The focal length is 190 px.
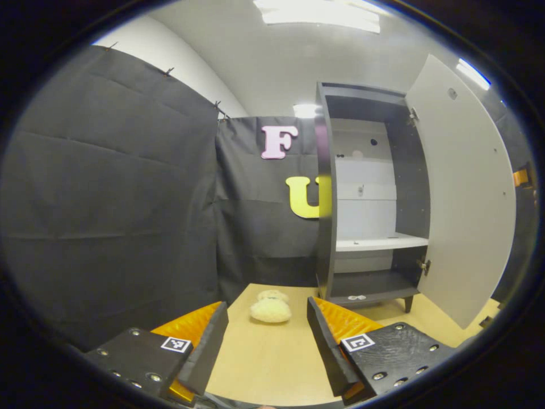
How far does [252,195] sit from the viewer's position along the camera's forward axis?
1333 mm

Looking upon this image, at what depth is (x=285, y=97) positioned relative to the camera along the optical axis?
2851 millimetres

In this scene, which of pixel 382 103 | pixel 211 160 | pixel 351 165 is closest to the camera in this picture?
pixel 382 103

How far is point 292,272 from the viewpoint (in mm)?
1122

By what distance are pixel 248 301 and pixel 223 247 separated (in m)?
0.541

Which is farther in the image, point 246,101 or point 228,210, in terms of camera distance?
point 246,101

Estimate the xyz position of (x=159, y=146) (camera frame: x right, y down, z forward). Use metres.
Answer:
(-0.662, -0.392, 0.874)

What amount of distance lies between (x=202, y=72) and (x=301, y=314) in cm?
309.8

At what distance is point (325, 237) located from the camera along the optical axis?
66.2 cm

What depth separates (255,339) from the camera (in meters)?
0.446

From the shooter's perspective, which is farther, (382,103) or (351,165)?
(351,165)

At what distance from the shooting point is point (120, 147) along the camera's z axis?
2.028 ft

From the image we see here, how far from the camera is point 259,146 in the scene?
4.743 ft

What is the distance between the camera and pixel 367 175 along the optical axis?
80.3cm

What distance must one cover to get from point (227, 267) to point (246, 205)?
0.515 meters

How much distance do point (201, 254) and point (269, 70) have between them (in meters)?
2.967

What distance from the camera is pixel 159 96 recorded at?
819 mm

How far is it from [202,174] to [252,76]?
2355mm

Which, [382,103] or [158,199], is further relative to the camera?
[158,199]

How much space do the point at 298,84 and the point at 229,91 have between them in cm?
121.8

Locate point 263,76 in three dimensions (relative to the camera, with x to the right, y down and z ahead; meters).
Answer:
(-0.108, -2.361, 2.250)

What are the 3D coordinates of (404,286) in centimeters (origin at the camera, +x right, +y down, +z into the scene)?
(52.9, 36.3, 50.5)

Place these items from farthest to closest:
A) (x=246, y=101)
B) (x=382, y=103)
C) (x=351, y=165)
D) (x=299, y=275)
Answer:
(x=246, y=101) → (x=299, y=275) → (x=351, y=165) → (x=382, y=103)
